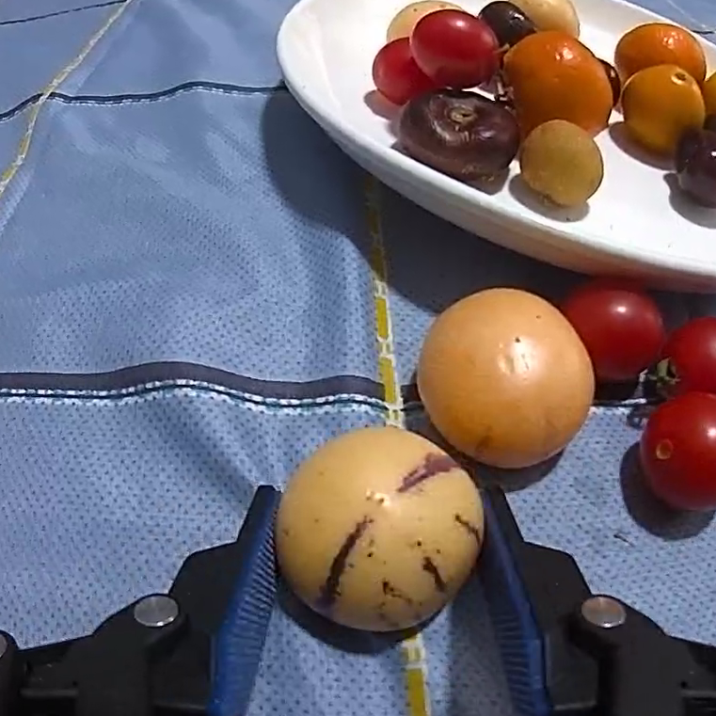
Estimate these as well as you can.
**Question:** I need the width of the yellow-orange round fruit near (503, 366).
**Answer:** 4.0 centimetres

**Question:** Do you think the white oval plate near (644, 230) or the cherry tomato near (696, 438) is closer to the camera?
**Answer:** the cherry tomato

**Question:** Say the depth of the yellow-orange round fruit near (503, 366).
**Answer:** 12.6 centimetres

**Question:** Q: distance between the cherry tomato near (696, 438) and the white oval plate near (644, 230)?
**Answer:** 9.5 centimetres

